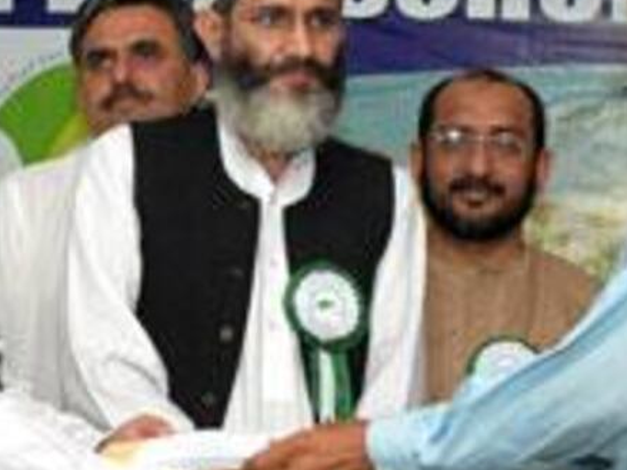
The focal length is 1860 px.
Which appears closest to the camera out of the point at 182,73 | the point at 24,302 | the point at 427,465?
the point at 427,465

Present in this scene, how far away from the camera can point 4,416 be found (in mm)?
2460

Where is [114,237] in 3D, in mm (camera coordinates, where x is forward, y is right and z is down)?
(2985, -319, 5)

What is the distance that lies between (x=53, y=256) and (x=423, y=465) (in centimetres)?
126

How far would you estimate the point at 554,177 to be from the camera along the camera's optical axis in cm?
471

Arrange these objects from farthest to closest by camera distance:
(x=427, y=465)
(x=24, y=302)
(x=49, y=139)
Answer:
(x=49, y=139) > (x=24, y=302) > (x=427, y=465)

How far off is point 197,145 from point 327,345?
44 cm

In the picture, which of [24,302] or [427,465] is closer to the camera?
[427,465]

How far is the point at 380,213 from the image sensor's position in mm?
3126

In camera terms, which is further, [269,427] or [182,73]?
[182,73]

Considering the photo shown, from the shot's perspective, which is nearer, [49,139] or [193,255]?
[193,255]

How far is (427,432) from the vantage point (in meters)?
2.45

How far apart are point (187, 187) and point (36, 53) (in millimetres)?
1906

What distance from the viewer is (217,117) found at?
3.19 metres

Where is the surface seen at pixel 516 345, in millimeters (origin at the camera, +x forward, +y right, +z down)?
(3486, 380, 206)

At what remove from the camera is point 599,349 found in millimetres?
2257

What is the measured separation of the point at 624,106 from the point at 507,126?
940 mm

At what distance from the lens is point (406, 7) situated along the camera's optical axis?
4.78m

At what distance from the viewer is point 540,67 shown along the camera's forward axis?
4.75 m

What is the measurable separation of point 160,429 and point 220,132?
61 centimetres

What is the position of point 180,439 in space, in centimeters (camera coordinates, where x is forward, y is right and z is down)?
(274, -20, 30)

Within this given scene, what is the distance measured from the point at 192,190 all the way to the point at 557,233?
6.02ft

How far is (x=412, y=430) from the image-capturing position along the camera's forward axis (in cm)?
250
